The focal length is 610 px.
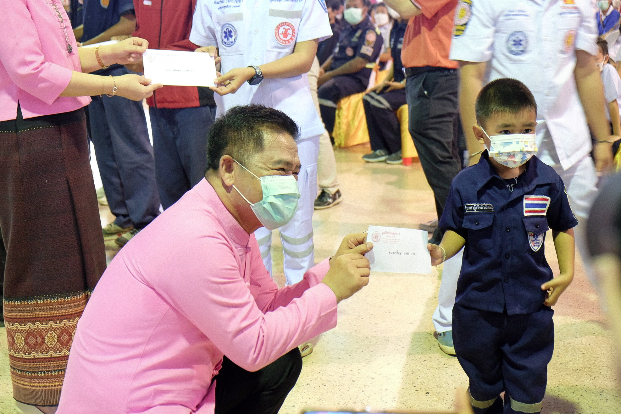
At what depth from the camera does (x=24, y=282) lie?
208 cm

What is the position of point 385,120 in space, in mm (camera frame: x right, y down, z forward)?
(738, -856, 6035)

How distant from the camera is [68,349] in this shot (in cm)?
213

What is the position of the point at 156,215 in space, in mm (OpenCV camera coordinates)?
(-1017, 58, 4047)

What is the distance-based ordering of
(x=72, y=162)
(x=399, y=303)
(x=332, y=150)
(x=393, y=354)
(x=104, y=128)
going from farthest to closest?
(x=332, y=150), (x=104, y=128), (x=399, y=303), (x=393, y=354), (x=72, y=162)

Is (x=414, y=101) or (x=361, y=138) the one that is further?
(x=361, y=138)

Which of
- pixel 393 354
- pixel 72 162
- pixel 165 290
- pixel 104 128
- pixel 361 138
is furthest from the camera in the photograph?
pixel 361 138

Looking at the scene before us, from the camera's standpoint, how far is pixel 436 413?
1194 mm

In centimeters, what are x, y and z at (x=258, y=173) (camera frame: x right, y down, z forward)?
(-14, -9, 159)

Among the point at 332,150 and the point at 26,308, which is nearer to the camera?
the point at 26,308

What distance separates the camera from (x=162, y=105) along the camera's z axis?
3.06m

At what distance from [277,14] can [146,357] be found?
154 centimetres

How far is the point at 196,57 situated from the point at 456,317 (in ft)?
4.55

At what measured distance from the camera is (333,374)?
2418 millimetres

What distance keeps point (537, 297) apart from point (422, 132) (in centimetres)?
171

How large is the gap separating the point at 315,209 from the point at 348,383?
7.67 feet

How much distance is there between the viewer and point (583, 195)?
217cm

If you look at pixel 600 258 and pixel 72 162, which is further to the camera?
pixel 72 162

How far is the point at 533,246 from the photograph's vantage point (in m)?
1.79

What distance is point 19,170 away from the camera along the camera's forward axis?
2.01 metres

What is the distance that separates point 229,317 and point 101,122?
2.73 metres

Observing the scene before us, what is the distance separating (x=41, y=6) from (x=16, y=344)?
114 cm

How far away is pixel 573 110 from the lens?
2.20m
